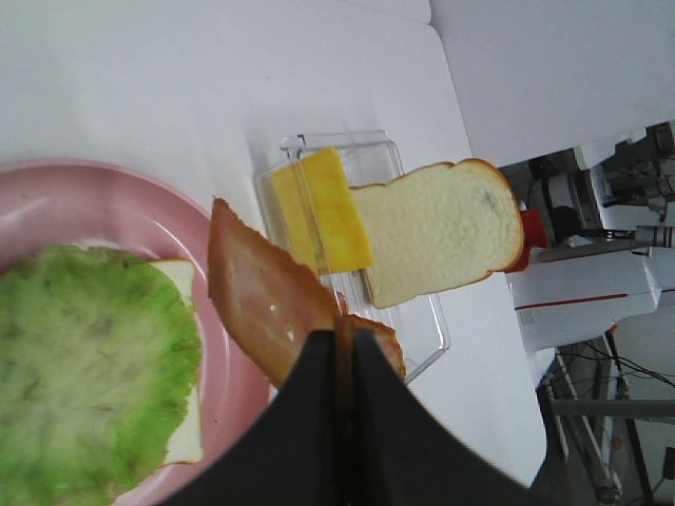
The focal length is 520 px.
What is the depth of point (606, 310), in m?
1.695
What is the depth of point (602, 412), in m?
2.856
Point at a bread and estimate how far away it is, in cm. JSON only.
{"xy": [444, 227], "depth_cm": 41.9}
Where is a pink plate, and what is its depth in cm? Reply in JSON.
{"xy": [80, 202], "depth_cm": 26.6}
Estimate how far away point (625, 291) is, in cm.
165.2
